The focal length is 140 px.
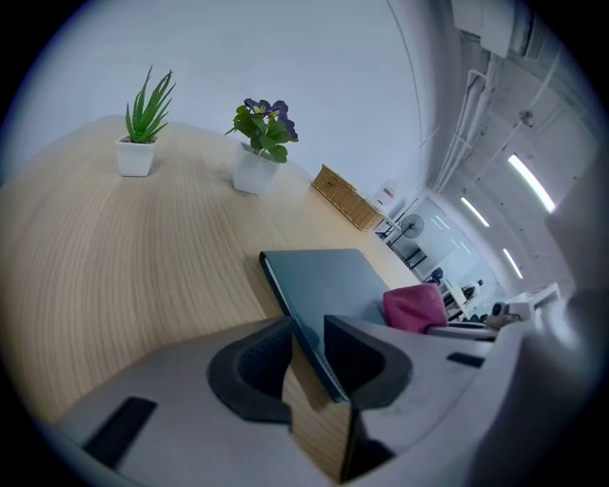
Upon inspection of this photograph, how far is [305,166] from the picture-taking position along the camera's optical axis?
1.03m

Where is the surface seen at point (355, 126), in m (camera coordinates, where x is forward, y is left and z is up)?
(0.953, -0.417, 0.973)

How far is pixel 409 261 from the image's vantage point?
3767 millimetres

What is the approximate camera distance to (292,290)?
12.9 cm

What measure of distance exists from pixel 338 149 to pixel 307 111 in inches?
17.66

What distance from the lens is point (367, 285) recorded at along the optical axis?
0.688 ft

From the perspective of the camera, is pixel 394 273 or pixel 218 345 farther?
pixel 394 273

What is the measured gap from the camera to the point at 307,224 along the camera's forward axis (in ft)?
0.92

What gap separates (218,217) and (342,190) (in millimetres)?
460

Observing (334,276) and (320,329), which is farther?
(334,276)

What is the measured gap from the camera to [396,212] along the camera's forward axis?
3400mm

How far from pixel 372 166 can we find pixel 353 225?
1457 mm

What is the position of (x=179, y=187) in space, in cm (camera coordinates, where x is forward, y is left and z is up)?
(14.9, 16.9, 7.6)

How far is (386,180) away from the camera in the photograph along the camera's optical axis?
1900 mm

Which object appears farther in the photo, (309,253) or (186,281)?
(309,253)

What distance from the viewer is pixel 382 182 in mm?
1860

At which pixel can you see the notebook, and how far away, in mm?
(328,285), 162 mm

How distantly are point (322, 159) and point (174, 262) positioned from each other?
1214mm
